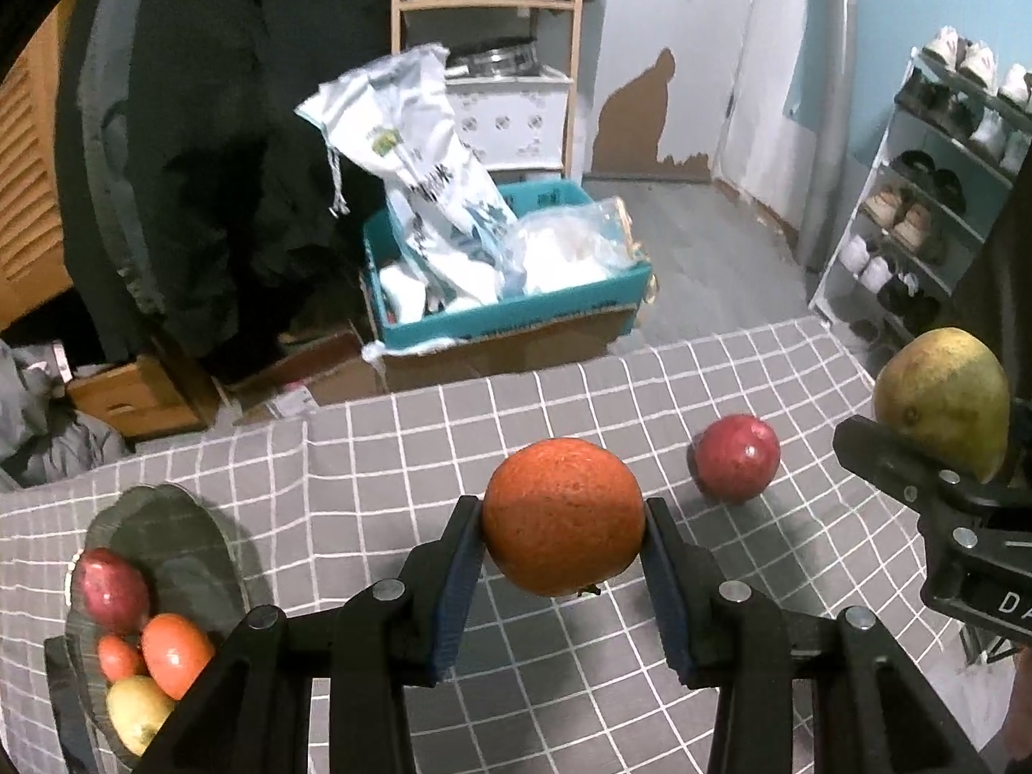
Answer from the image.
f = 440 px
Q1. How wide must the gripper open to fit around the orange at (563, 506), in mm? Number only.
A1. 41

Q2. The orange at (563, 506) and the red apple at (738, 448): which is further from the camera?
A2. red apple

Q3. How far is the orange at (563, 506) to the red apple at (738, 448), in mm? Number only.
A3. 256

